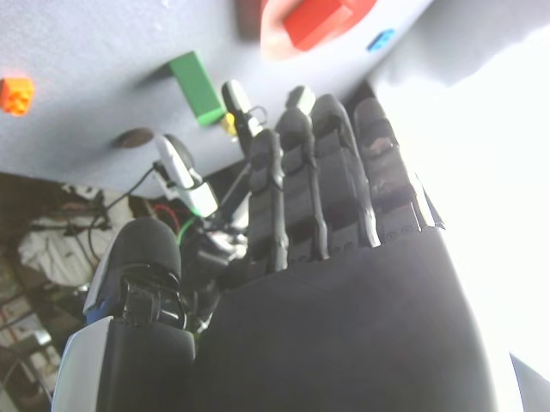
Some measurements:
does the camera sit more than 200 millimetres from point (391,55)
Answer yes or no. yes
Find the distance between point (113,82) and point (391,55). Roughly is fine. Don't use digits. four hundred sixty-eight millimetres
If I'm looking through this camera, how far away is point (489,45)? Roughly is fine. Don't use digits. three hundred eighty-five millimetres
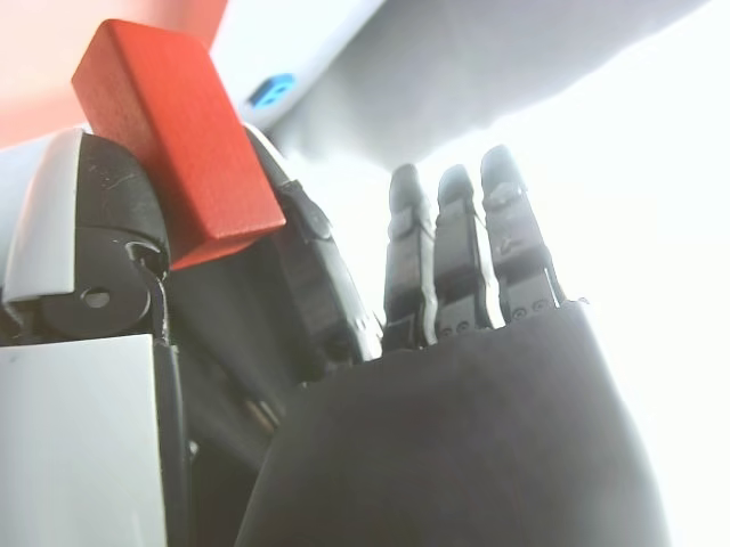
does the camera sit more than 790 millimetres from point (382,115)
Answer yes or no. no
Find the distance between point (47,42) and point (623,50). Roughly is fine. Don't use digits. two hundred ninety-seven millimetres
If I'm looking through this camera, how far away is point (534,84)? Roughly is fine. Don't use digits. two hundred seventy-two millimetres
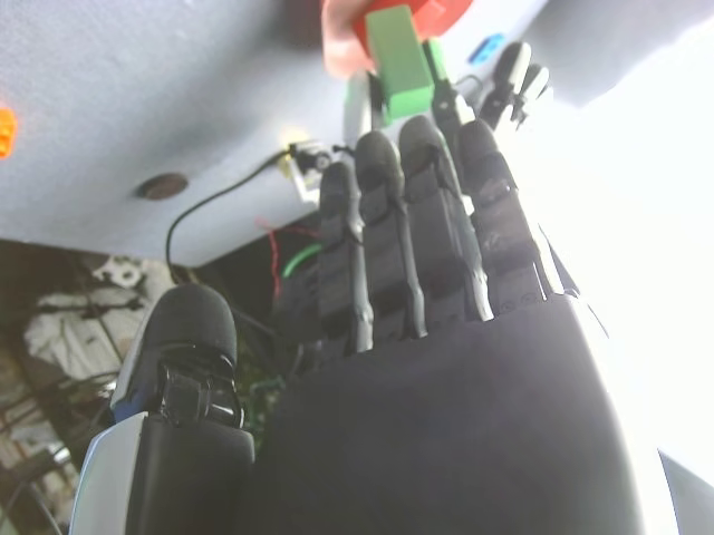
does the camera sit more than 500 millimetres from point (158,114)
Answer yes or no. no
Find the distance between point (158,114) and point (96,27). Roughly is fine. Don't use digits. eighty-six millimetres
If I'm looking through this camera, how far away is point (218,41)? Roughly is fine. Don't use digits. two hundred twenty-four millimetres
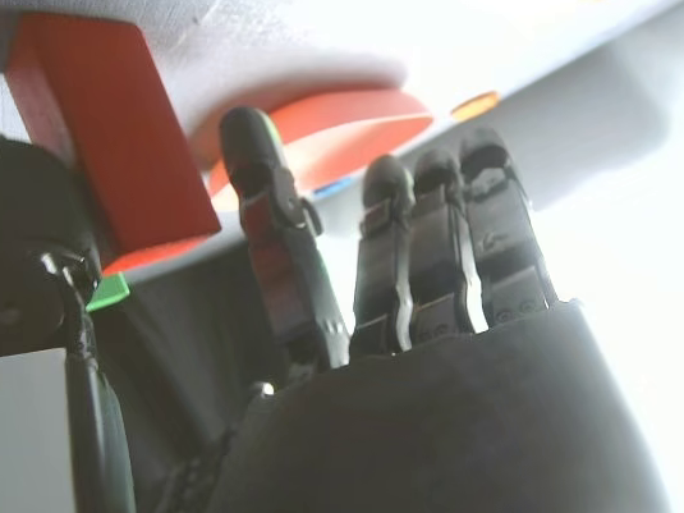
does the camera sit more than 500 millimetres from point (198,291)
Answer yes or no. yes
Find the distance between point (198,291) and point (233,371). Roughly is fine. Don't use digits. one hundred sixty-one millimetres
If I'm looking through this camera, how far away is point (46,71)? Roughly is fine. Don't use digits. ninety-eight millimetres
